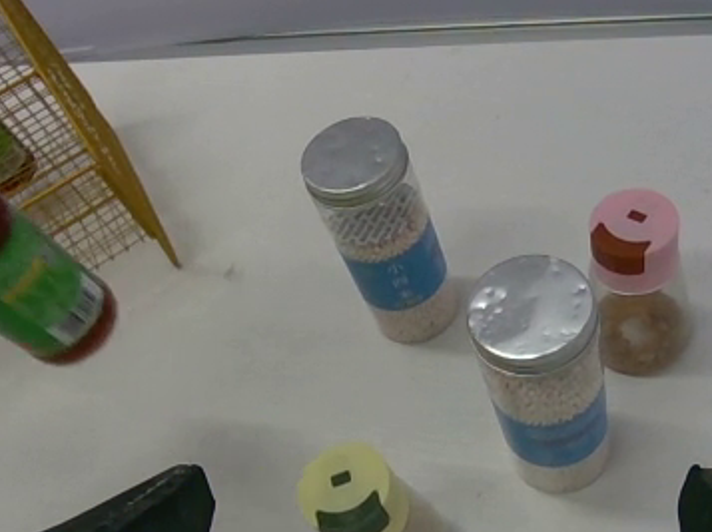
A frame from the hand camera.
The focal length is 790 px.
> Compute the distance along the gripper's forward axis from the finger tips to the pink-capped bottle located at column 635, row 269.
22.4 cm.
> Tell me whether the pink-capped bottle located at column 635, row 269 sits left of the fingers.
No.
